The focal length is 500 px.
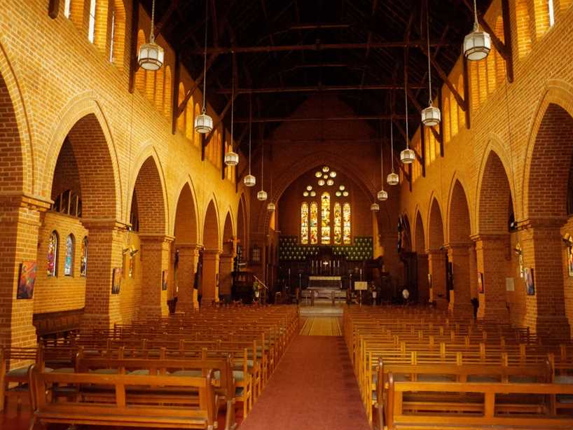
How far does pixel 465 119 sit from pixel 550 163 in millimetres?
5037

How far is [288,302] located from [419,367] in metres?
23.7

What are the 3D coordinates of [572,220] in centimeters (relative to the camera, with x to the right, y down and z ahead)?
(775, 16, 1354)

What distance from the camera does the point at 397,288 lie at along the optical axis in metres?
27.5

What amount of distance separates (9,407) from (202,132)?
23.7 ft

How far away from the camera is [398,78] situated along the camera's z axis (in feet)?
70.8

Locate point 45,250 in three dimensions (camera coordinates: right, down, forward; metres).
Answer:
(-6.74, 0.99, 14.11)

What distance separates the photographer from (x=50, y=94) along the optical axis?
28.9ft

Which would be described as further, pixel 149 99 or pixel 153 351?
pixel 149 99

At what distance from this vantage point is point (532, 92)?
1045cm

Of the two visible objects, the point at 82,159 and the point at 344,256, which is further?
the point at 344,256

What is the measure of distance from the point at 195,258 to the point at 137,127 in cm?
682

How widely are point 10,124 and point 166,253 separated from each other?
782 centimetres

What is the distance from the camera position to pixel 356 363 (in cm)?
904

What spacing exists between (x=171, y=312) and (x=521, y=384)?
1548cm

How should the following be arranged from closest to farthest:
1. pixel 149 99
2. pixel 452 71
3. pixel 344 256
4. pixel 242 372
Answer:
pixel 242 372, pixel 149 99, pixel 452 71, pixel 344 256

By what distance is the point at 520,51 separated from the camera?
439 inches

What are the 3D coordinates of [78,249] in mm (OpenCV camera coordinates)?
(-6599, 1102, 16034)

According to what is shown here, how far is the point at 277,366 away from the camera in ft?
32.8

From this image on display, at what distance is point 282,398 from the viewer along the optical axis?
7.24m

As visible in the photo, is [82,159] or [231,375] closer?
[231,375]

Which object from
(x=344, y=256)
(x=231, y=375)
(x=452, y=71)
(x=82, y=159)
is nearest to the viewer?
(x=231, y=375)

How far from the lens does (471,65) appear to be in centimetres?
1495
